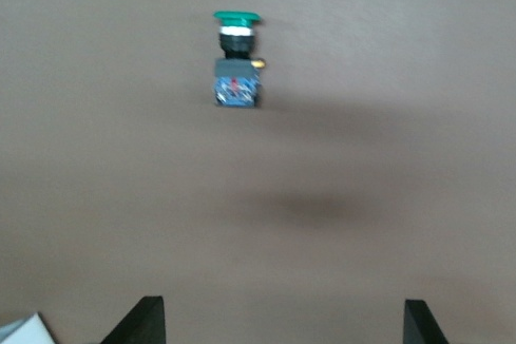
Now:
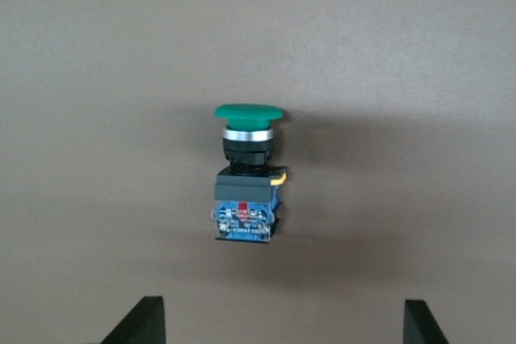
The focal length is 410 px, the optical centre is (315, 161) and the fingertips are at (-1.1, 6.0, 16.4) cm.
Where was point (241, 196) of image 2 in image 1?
[232, 74]
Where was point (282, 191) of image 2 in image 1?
[260, 77]
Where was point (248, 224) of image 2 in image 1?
[237, 94]
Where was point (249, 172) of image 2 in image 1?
[238, 57]
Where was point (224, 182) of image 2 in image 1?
[220, 64]
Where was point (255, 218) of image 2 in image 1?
[243, 90]
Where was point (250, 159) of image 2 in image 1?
[238, 47]
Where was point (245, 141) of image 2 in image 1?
[235, 35]
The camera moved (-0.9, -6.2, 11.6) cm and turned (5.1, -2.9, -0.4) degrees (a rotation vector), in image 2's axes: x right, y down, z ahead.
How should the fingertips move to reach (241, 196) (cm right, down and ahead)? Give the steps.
Same point in image 1: (232, 74)
Lens distortion: small
With the camera's turn undone = (232, 74) rotated by (-5.1, 2.9, 0.4) degrees = (255, 112)
Parallax in y = 112 - 196 = -84 px
Pixels from centre = 112 - 161 = -49 px
Depth = (focal length · move down - pixels from centre · move ahead) / parallax = (410 · (-6.2) - (-49) · 11.6) / (-84) = (-2542 - (-568.4)) / (-84) = -1973.6 / (-84) = 23.5 cm
Right of the camera = (x - centre x) · depth / focal length = (241 - 315) · 23.5 / 410 = -4.2 cm
Down from the camera = (y - centre y) · depth / focal length = (196 - 161) · 23.5 / 410 = 2.0 cm
Offset = (right, down, depth) - fingertips = (-4.2, 2.0, 23.5) - (-1.1, 6.0, 16.4) = (-3.1, -4.0, 7.1) cm
If I closed now, would that point be between the fingertips? no
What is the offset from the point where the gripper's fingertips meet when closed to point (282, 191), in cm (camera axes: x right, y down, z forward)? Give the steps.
Same point in image 1: (260, 77)
Lens distortion: small
With the camera's turn undone = (260, 77) rotated by (-5.1, 2.9, 0.4) degrees = (282, 114)
Parallax in y = 114 - 191 = -77 px
Pixels from centre = 114 - 161 = -47 px
Depth = (focal length · move down - pixels from centre · move ahead) / parallax = (410 · (-6.2) - (-47) · 11.6) / (-77) = (-2542 - (-545.2)) / (-77) = -1996.8 / (-77) = 25.9 cm
Right of the camera = (x - centre x) · depth / focal length = (282 - 315) · 25.9 / 410 = -2.1 cm
Down from the camera = (y - centre y) · depth / focal length = (191 - 161) · 25.9 / 410 = 1.9 cm
Offset = (right, down, depth) - fingertips = (-2.1, 1.9, 25.9) - (-1.1, 6.0, 16.4) = (-1.0, -4.1, 9.5) cm
If I closed now, would that point be between the fingertips? no
